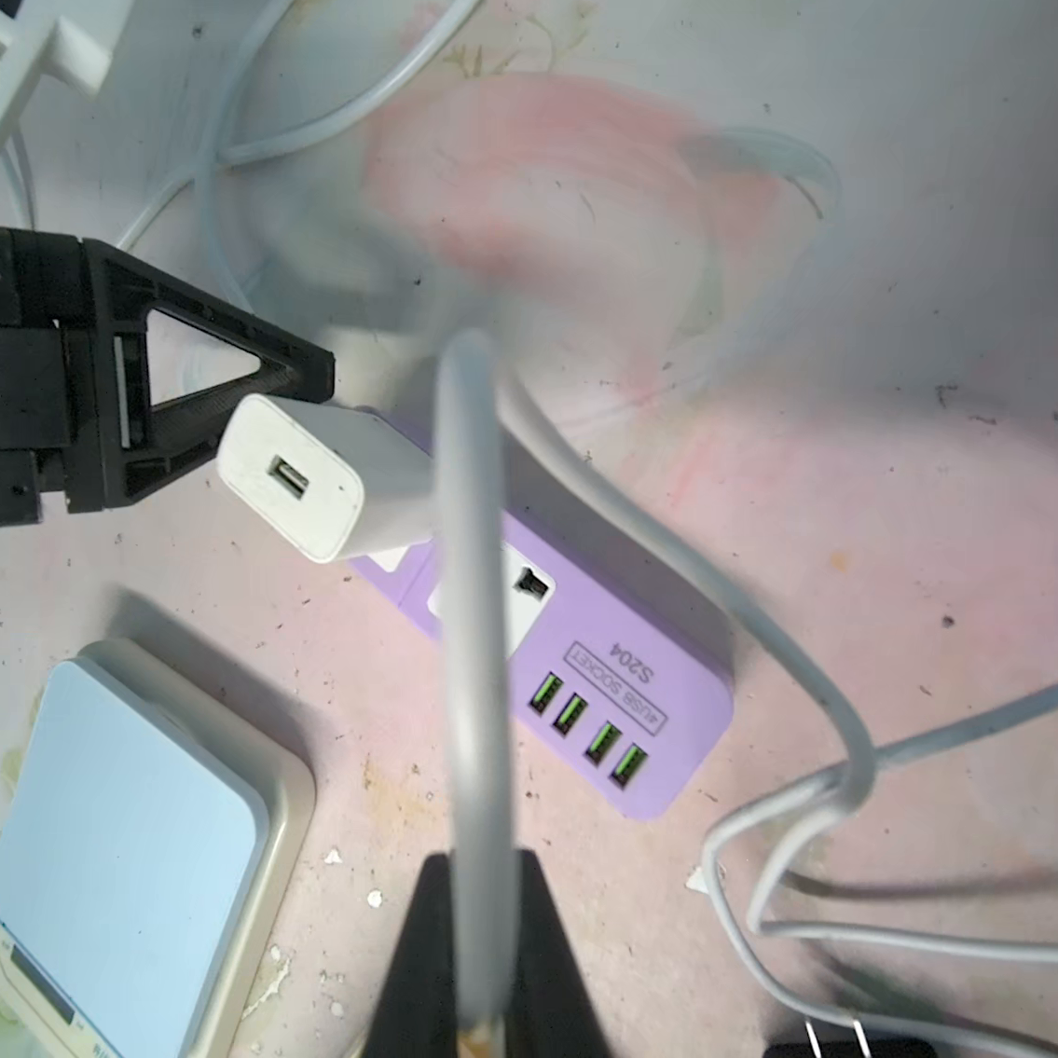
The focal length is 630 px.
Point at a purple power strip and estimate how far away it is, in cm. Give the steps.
Position in the image: (647, 687)
Opposite edges: (534, 733), (631, 601)
Apparent size = sqrt((631 - 534)**2 + (733 - 601)**2) = 164 px
Actual size ~ 4.9 cm
Depth = focal length * actual size / apparent size = 630 * 4.9 / 164 = 18.8 cm
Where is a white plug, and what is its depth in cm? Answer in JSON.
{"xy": [318, 465], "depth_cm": 16.0}
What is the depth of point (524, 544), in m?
0.20
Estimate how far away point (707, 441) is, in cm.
21.4
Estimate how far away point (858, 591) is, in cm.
19.6
